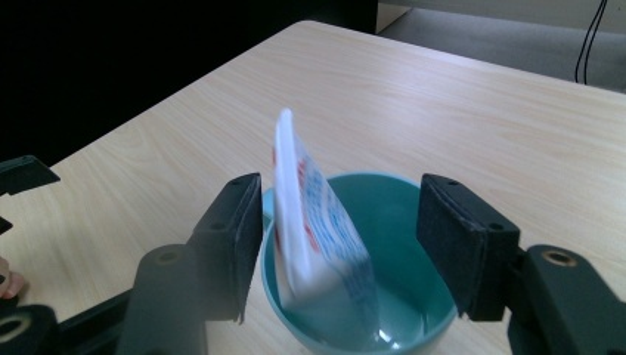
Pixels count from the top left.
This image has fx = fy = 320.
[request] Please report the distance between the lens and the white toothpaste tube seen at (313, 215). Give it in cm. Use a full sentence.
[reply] From the lens, the white toothpaste tube seen at (313, 215) is about 10.2 centimeters away.
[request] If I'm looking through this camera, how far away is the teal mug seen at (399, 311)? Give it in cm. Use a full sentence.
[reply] The teal mug seen at (399, 311) has a depth from the camera of 20.7 centimeters.
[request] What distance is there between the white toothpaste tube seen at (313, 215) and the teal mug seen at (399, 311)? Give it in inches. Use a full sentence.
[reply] The direct distance between the white toothpaste tube seen at (313, 215) and the teal mug seen at (399, 311) works out to 5.5 inches.
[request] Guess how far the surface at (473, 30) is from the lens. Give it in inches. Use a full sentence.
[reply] The camera is separated from the surface at (473, 30) by 59.4 inches.
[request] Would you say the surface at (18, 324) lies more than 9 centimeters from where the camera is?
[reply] nope
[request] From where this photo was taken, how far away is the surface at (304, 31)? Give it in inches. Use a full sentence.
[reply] Relative to the camera, the surface at (304, 31) sits at a depth of 21.0 inches.
